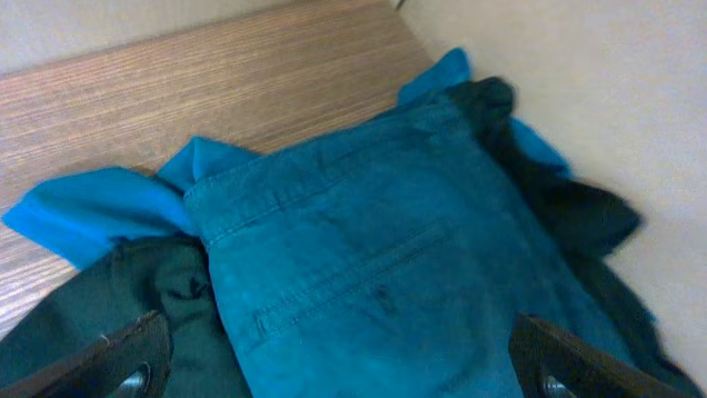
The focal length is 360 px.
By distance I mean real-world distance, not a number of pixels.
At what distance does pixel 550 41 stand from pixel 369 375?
10.73 inches

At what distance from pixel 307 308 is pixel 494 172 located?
17.0cm

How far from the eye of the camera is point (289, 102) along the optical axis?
296mm

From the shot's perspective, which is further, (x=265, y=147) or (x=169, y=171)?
(x=265, y=147)

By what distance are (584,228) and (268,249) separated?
0.750ft

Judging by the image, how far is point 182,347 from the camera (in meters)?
0.195

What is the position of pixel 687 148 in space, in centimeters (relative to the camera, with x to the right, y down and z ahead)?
(21.4, -3.2, 23.1)

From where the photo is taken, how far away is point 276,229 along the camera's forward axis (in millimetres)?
221

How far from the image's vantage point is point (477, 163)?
26.9cm

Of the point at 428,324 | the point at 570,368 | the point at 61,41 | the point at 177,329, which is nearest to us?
the point at 570,368

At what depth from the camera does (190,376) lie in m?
0.193

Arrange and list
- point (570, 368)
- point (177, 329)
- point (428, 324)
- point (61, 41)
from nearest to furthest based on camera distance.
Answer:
point (570, 368) → point (177, 329) → point (428, 324) → point (61, 41)

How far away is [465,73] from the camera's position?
0.317 metres

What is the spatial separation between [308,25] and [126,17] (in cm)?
14.6

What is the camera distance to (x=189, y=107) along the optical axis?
26.8 centimetres

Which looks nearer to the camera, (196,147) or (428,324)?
(428,324)

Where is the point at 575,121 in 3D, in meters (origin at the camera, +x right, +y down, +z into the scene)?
(0.174, -0.061, 0.282)

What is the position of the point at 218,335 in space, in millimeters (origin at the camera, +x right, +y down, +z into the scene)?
(-77, 78, 204)

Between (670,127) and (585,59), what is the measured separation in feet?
0.235

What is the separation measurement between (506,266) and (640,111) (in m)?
0.138

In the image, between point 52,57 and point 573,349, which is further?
point 52,57

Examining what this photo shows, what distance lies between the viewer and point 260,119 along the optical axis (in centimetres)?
28.3

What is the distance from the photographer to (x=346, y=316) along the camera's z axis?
0.700 ft
